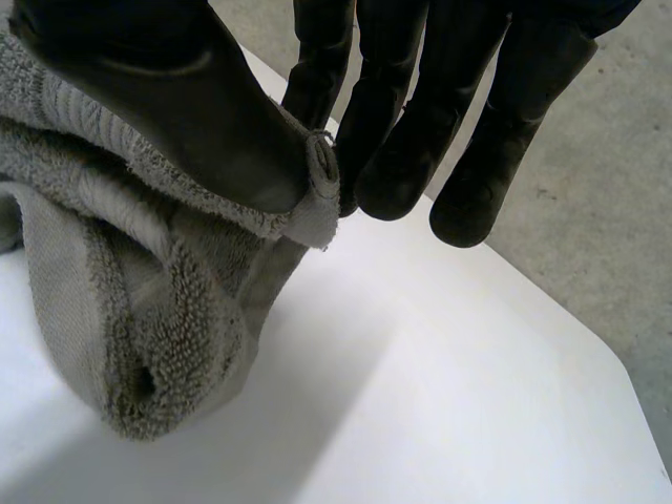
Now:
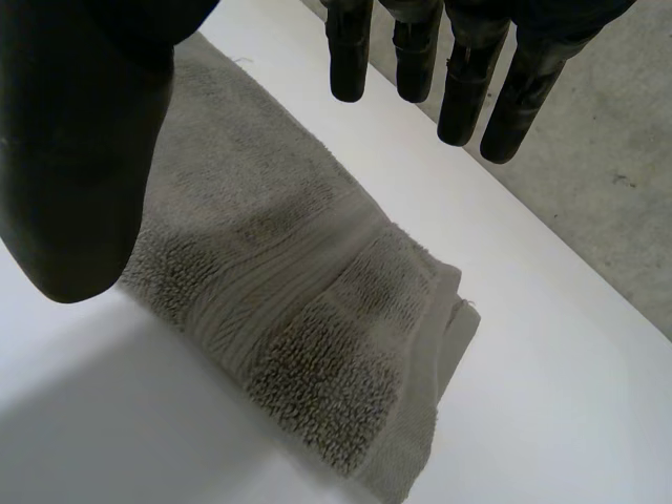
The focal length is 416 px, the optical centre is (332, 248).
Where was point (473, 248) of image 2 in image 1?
[406, 254]
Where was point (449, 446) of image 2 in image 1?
[372, 421]
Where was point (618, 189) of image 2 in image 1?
[542, 202]
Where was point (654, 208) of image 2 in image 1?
[575, 218]
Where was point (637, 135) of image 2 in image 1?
[551, 153]
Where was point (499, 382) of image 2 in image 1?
[427, 367]
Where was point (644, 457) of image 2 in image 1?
[576, 439]
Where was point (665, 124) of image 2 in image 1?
[572, 142]
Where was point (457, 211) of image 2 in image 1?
[391, 223]
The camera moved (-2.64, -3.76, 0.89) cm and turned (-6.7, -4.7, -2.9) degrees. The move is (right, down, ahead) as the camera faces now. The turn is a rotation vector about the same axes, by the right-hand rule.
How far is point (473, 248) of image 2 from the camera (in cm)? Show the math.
Same point in image 1: (406, 254)
Lens distortion: small
Without the rotation = (406, 254) rotated by (6.7, 4.7, 2.9) degrees = (443, 210)
Disparity in y = 210 - 248 = -38 px
Pixels from centre = 210 - 248 = -38 px
Depth = (focal length * move down - pixels from centre * move ahead) / disparity = (416 * (-3.76) - (-38) * 0.89) / (-38) = (-1564.16 - (-33.82)) / (-38) = -1530.34 / (-38) = 40.3 cm
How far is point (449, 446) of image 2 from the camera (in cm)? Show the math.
Same point in image 1: (372, 421)
Lens distortion: small
Without the rotation = (372, 421) rotated by (6.7, 4.7, 2.9) degrees = (397, 370)
Disparity in y = 370 - 446 = -76 px
Pixels from centre = 370 - 248 = 122 px
Depth = (focal length * move down - pixels from centre * move ahead) / disparity = (416 * (-3.76) - 122 * 0.89) / (-76) = (-1564.16 - 108.58) / (-76) = -1672.74 / (-76) = 22.0 cm
